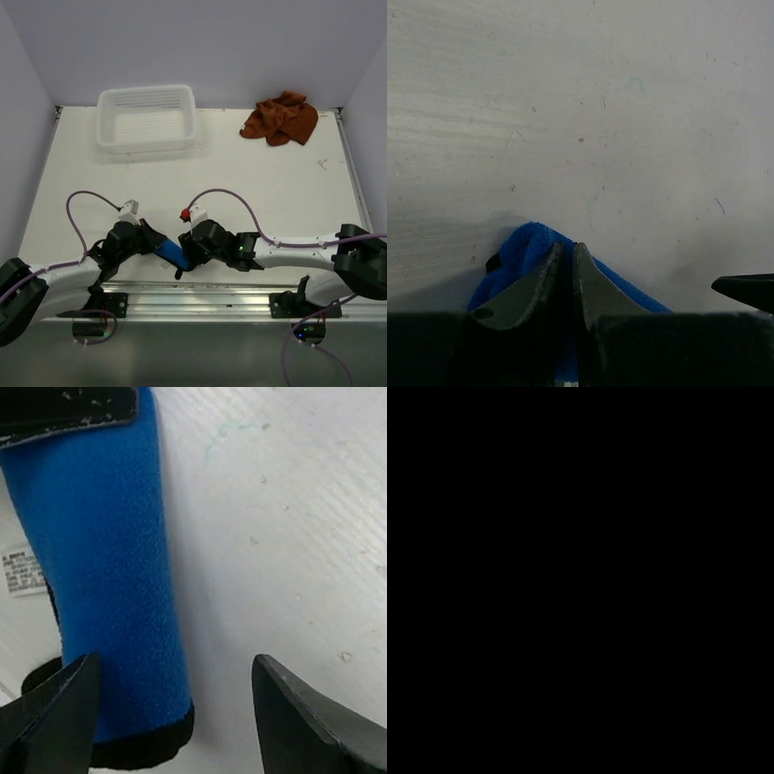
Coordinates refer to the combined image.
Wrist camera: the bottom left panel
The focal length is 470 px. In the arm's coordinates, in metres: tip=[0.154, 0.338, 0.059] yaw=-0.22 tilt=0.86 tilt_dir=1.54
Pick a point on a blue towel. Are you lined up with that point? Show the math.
Blue towel: at (105, 553)
Where the gripper would land, going straight down: (192, 654)
Gap right in the image: about -0.028 m
Gap up in the image: about 0.037 m
Image right, in the arm's axes = (cos(yaw), sin(yaw)) = (cos(-0.22), sin(-0.22)) = (0.976, -0.218)
Image up, in the arm's axes = (-sin(yaw), cos(yaw)) = (0.218, 0.976)
Move = gap right * image right + gap up * image up = -0.028 * (0.976, -0.218) + 0.037 * (0.218, 0.976) = (-0.019, 0.042) m
New position = tip + move = (0.154, 0.338) + (-0.019, 0.042) = (0.135, 0.380) m
Length of the move = sqrt((-0.019)^2 + 0.042^2) = 0.046 m
Lined up (within 0.02 m)? 0.046 >= 0.02, so no
